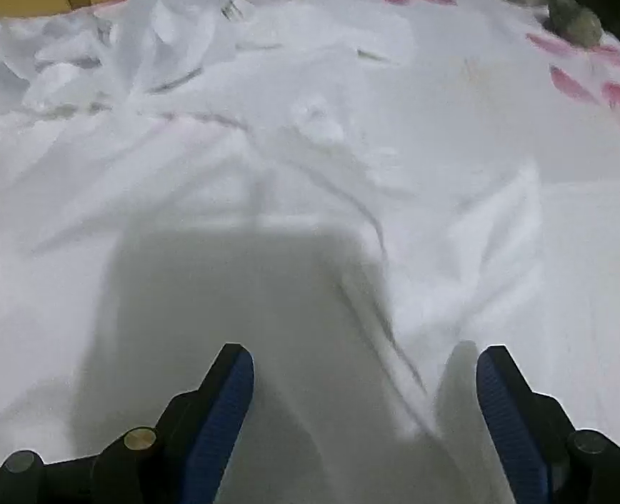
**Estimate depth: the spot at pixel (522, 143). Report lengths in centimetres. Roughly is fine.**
The depth is 20 cm.

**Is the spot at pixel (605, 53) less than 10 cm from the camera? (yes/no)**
No.

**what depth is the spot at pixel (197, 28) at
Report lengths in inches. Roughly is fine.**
Close to 10 in.

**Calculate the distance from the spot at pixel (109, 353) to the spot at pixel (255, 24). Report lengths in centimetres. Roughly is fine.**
I get 25 cm.

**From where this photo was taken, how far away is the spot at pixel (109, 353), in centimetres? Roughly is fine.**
It's 14 cm away.

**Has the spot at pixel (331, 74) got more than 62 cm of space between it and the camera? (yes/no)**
No.

